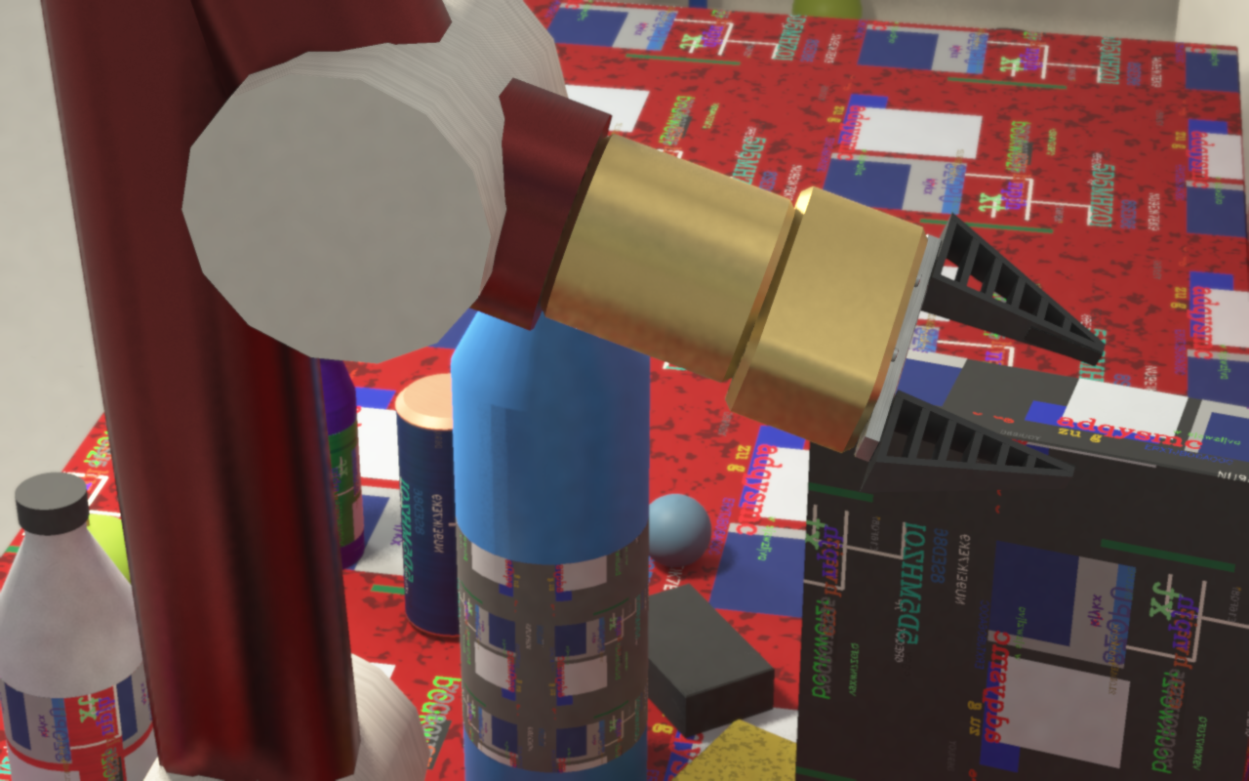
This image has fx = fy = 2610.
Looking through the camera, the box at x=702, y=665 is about 130.4 cm away.
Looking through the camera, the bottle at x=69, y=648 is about 110.5 cm away.
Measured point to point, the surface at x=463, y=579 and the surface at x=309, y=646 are 19.1 cm apart.
